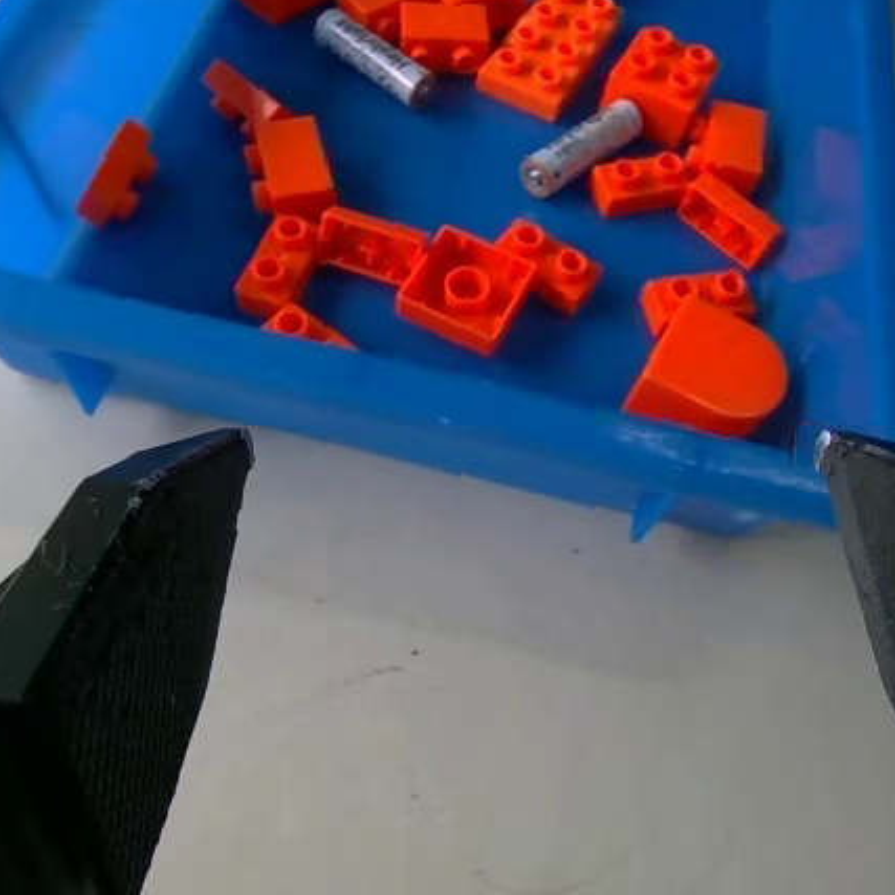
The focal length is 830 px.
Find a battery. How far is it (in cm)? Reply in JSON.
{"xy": [548, 170], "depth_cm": 24.8}
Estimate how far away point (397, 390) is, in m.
0.16
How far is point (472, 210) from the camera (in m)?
0.25
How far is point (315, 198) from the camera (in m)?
0.23
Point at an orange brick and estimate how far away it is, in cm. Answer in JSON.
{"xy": [556, 40], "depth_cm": 28.1}
